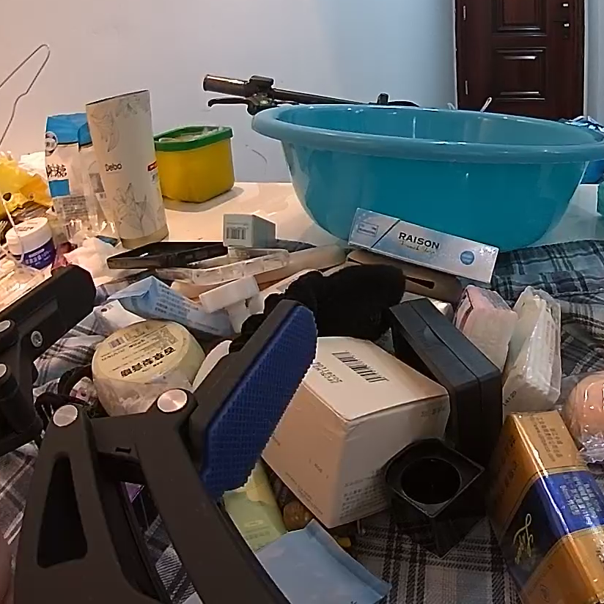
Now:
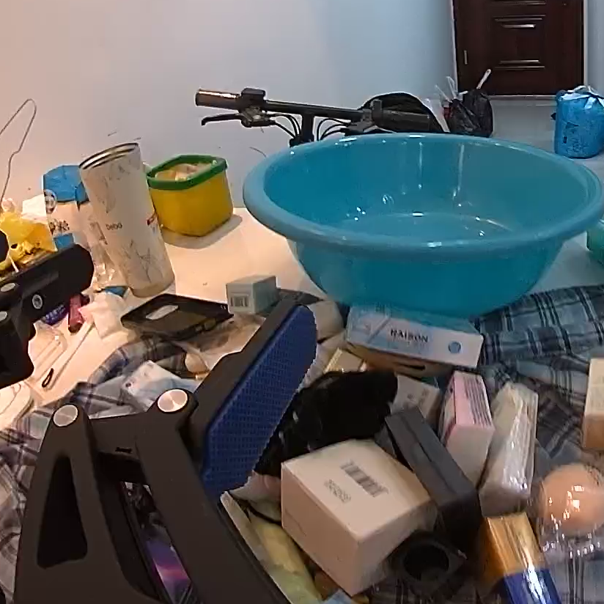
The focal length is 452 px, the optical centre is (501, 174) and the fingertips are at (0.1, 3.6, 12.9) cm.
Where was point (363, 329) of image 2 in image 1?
[369, 230]
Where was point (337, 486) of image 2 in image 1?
[326, 369]
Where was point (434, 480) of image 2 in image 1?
[448, 361]
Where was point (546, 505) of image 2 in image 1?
[579, 403]
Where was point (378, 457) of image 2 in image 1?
[379, 353]
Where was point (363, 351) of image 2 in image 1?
[368, 257]
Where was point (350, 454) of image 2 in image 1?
[346, 346]
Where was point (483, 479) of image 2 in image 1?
[505, 372]
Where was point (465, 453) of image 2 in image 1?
[483, 339]
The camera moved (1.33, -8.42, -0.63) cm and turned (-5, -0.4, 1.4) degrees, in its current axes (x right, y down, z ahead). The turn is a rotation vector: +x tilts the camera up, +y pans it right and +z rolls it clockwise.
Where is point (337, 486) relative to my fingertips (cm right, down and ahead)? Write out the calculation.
In image 1: (326, 369)
Lens distortion: too large to triangulate
Depth ≈ 16.3 cm
Right of the camera ≈ -7.7 cm
Down from the camera ≈ 14.5 cm
From the fingertips = (right, down, depth) − fingertips = (-7.7, 14.5, 16.3) − (0.1, 3.6, 12.9) = (-7.8, 10.9, 3.4) cm
Between the fingers? no
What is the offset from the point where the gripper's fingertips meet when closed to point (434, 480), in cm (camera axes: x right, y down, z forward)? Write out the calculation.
In image 1: (448, 361)
Lens distortion: too large to triangulate
Depth ≈ 17.1 cm
Right of the camera ≈ -3.1 cm
Down from the camera ≈ 14.1 cm
From the fingertips = (right, down, depth) − fingertips = (-3.1, 14.1, 17.1) − (0.1, 3.6, 12.9) = (-3.2, 10.5, 4.2) cm
Between the fingers? no
